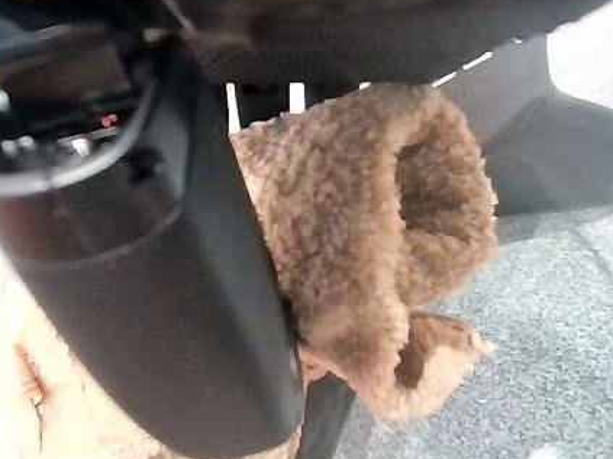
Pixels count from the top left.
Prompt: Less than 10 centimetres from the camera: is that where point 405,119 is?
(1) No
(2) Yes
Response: (2)

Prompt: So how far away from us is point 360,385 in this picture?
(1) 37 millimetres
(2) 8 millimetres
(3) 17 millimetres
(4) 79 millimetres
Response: (4)

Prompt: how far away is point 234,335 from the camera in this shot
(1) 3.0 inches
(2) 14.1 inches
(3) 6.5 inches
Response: (1)

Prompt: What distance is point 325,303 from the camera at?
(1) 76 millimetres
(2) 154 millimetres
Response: (1)

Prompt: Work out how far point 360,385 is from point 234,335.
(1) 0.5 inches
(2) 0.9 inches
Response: (2)

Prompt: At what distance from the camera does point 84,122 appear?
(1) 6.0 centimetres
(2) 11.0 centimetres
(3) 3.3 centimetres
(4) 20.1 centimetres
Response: (1)

